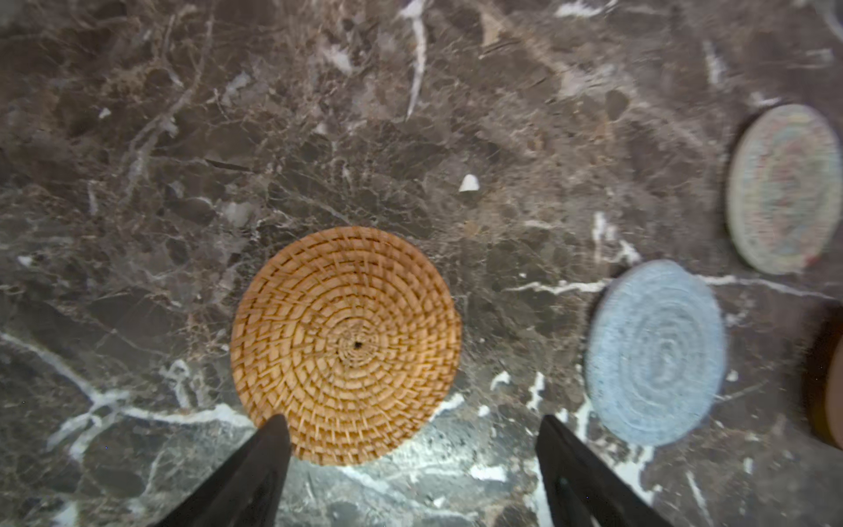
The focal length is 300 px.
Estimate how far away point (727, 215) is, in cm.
19.5
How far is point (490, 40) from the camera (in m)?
0.151
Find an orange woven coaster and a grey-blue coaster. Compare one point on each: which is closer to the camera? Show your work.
Orange woven coaster: pixel (347, 335), depth: about 14.0 cm
Grey-blue coaster: pixel (657, 339), depth: about 17.9 cm
Depths: 14.0 < 17.9
Closer: orange woven coaster
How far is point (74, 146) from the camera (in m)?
0.116
